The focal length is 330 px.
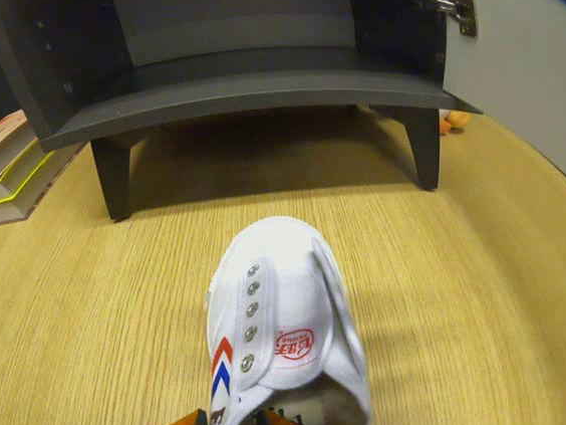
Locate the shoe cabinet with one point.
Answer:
(226, 28)

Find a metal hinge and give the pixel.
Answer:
(460, 7)

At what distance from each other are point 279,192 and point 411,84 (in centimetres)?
17.9

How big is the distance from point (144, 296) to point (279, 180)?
19.4cm

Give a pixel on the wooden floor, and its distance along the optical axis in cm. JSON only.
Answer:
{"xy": [36, 339], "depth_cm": 19.1}

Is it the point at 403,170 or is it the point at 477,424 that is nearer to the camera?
the point at 477,424

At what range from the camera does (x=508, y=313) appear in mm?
203

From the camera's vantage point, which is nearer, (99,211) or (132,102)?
(132,102)

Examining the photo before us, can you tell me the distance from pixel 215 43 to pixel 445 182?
1.291 feet

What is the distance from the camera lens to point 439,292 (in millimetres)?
223

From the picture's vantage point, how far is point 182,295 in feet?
0.744

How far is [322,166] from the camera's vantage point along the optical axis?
0.371 metres

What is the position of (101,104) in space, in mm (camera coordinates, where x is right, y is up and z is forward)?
(-159, 126, 261)

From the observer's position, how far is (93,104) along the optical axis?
269 mm

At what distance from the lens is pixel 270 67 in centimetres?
30.9

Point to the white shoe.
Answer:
[286, 330]

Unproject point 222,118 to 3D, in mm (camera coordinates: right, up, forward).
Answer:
(-92, 180, 513)

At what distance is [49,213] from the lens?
0.339 m

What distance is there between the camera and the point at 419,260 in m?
0.250

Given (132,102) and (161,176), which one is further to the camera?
(161,176)

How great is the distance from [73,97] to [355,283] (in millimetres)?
311

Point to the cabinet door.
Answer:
(548,109)
